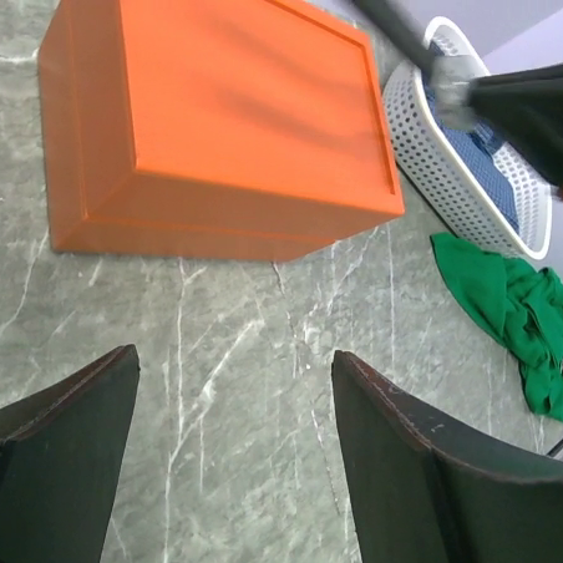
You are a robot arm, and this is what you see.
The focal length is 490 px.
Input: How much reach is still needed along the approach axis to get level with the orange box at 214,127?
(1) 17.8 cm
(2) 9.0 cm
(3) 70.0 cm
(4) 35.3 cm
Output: (1) 17.8 cm
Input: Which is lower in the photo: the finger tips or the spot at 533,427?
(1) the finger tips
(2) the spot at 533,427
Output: (2) the spot at 533,427
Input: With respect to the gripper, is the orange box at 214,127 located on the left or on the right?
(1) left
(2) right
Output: (1) left
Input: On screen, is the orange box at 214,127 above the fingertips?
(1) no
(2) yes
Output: (2) yes
